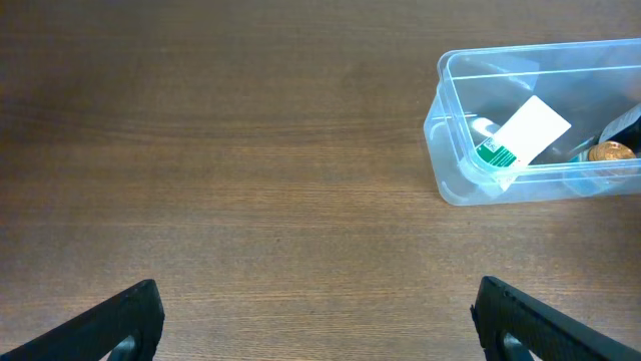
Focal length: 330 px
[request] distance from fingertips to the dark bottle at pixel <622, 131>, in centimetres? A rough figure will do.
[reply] Right now, the dark bottle at pixel <622, 131> is 41 centimetres from the gripper tips.
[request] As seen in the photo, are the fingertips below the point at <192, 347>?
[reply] No.
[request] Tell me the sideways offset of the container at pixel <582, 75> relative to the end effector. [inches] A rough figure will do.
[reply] In the left-right direction, the container at pixel <582, 75> is displaced from the claw by 11 inches right.
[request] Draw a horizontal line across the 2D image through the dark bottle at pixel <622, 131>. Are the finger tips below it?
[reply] Yes.
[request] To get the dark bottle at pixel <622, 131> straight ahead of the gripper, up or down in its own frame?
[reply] In the tool frame, the vertical direction toward the dark bottle at pixel <622, 131> is down.
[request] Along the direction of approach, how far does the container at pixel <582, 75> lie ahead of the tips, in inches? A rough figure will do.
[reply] To be level with the container at pixel <582, 75>, the gripper must still advance 12 inches.
